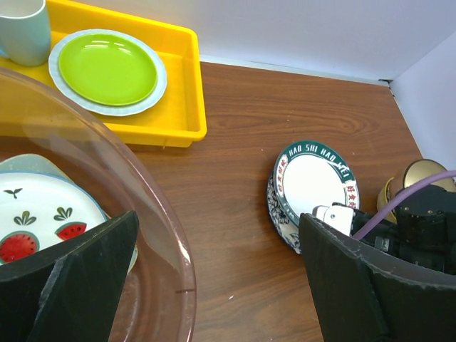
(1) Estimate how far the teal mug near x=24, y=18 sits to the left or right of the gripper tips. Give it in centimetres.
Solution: 26.9 to the left
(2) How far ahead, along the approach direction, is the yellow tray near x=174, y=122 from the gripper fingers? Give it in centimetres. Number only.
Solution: 32.8
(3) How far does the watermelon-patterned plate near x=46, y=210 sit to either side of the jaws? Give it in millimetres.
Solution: 225 to the left
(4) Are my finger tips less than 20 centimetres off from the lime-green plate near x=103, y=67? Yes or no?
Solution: no
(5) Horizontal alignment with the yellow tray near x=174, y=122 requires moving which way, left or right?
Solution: left
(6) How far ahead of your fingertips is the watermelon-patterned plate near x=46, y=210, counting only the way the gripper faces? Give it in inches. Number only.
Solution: 4.6
